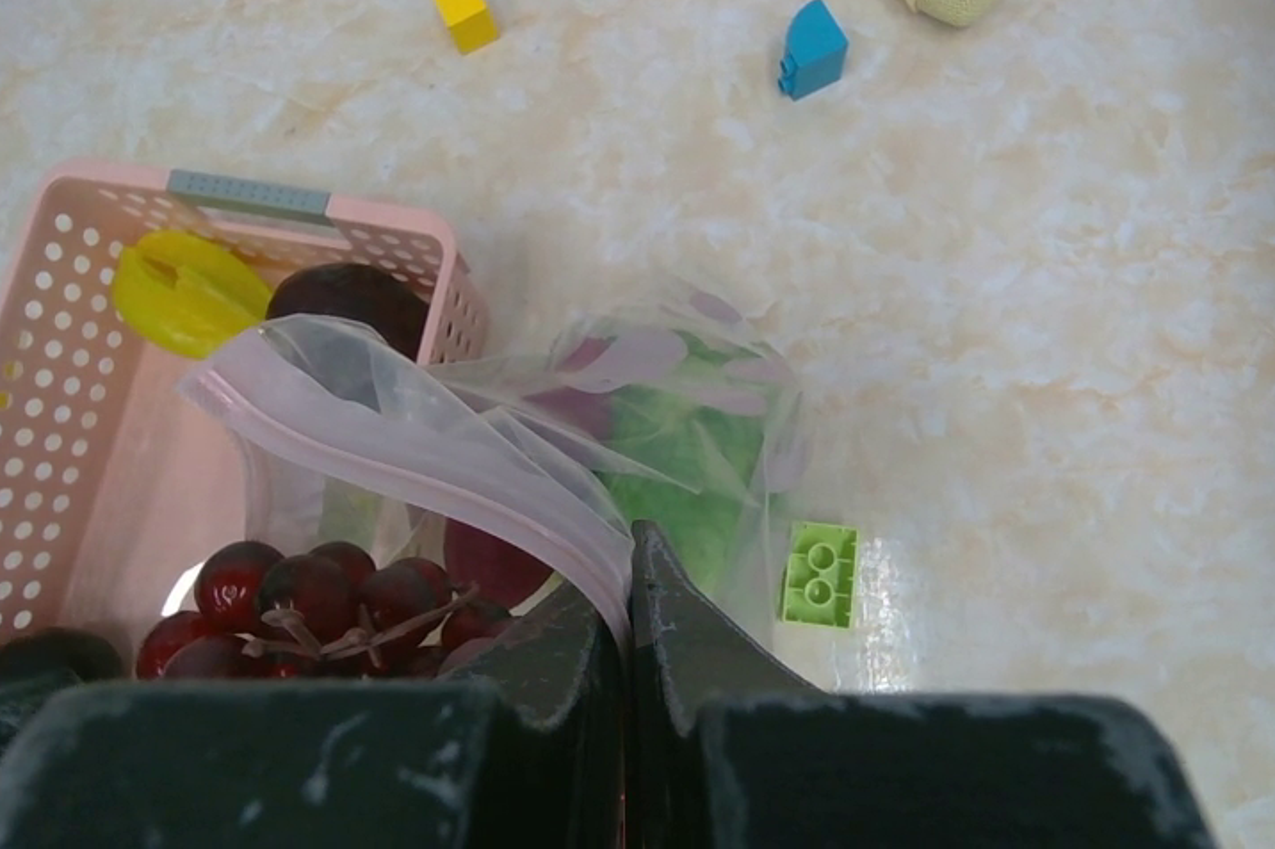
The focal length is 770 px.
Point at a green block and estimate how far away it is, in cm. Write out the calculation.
Location: (818, 574)
Edges: (814, 624), (826, 523)
Size in pixels = √((826 − 814)² + (624 − 523)²) = 102 px
True size ≈ 4.8 cm
Distance from the camera = focal length × true size ÷ size in pixels = 770 × 4.8 ÷ 102 = 36.2 cm
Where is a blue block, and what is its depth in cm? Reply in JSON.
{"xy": [812, 45], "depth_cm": 39.4}
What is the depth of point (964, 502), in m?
0.38
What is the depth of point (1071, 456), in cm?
37.8
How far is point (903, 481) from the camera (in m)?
0.38
